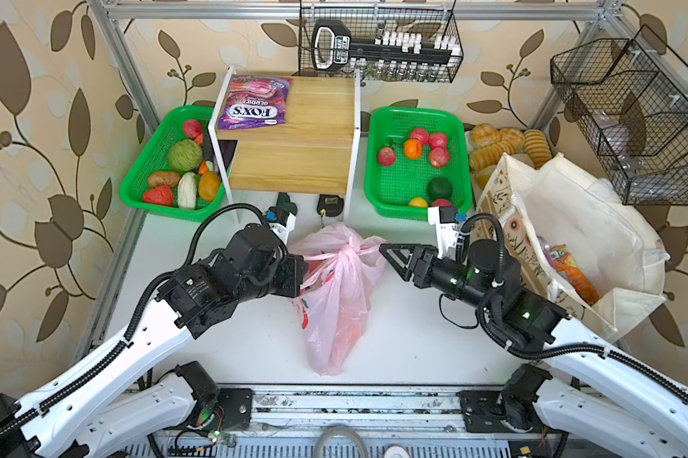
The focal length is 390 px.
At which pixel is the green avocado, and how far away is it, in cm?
(437, 188), 102.8 cm
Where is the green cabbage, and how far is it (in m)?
(185, 154), 1.058 m
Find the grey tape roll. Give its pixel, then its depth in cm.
(348, 428), 74.5 cm
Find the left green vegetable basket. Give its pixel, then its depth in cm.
(177, 175), 106.7 cm
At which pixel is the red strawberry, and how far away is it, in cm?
(156, 195), 99.7 cm
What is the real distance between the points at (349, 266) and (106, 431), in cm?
41.4
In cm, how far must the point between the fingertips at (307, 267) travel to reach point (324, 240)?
6.9
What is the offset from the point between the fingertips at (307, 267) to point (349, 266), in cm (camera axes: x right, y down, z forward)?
7.5, -1.2, -4.2
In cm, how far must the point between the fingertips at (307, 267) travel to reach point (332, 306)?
8.7
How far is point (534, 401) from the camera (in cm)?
62.9
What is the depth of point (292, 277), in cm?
63.3
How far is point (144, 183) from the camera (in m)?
1.05
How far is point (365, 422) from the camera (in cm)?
74.5
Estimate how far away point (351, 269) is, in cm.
69.9
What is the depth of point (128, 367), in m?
0.44
